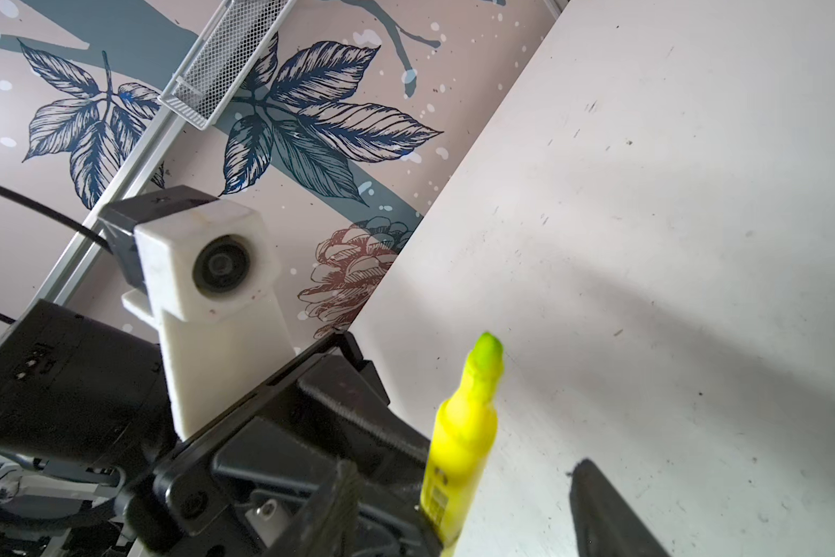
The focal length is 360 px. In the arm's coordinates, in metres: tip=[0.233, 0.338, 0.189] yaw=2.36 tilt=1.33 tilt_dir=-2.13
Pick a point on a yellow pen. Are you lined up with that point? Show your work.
Yellow pen: at (462, 439)
Where the gripper would land if it went straight down: (461, 477)
Gap right in the picture ≈ 0.013 m
Gap up in the picture ≈ 0.003 m
Picture right, in the arm's axes = (cos(yaw), sin(yaw)) = (cos(2.36), sin(2.36)) = (-0.710, 0.704)
Picture up, in the arm's axes = (-sin(yaw), cos(yaw)) = (-0.704, -0.710)
Move = gap right · picture right + gap up · picture up = 0.013 · (-0.710, 0.704) + 0.003 · (-0.704, -0.710) = (-0.011, 0.007) m
New position = tip + move = (0.233, 0.338) + (-0.011, 0.007) = (0.222, 0.345) m
Length of the move = √((-0.011)² + 0.007²) = 0.013 m
Lined up (within 0.02 m)? 0.013 < 0.02, so yes
